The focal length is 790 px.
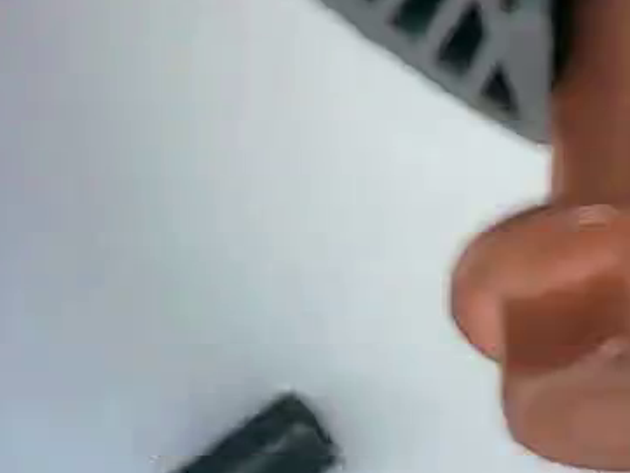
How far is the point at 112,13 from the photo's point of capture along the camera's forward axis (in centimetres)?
37.8

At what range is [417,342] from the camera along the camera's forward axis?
0.320 meters

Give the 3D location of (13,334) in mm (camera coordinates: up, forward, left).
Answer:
(-43, 356, 128)

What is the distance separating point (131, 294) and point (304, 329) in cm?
7.6

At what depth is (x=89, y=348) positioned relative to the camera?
347 millimetres

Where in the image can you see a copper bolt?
(622, 325)

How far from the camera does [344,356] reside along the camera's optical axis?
32.7 centimetres

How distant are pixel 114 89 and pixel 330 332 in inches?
5.78

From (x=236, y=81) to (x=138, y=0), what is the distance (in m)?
0.060

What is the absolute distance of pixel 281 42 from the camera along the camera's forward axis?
0.359 meters

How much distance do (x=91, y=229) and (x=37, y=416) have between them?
8.2 cm

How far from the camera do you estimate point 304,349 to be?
0.329m

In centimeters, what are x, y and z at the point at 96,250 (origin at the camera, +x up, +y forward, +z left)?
(-0.7, 35.5, 9.3)

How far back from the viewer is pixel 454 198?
1.059 feet

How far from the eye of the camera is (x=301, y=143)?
346 millimetres
